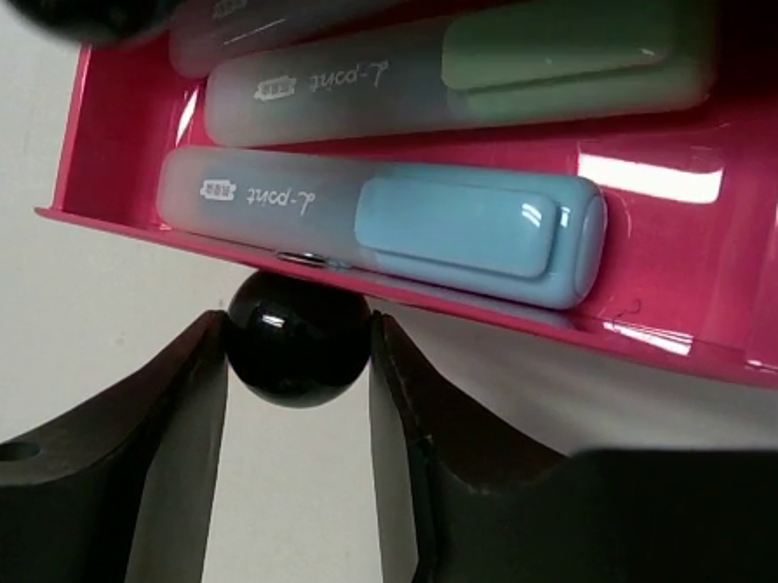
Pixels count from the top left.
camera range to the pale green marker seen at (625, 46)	10.8 centimeters
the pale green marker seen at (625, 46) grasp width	2.1 centimeters
